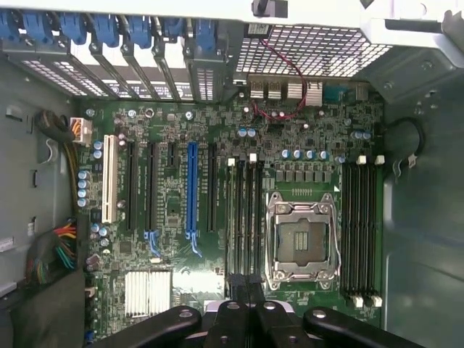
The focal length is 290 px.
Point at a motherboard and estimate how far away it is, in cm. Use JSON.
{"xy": [199, 195], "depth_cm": 30.2}
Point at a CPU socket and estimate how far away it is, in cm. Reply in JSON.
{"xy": [301, 246], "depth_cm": 30.6}
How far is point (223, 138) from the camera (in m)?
0.30
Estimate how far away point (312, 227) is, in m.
0.31
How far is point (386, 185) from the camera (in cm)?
31.4
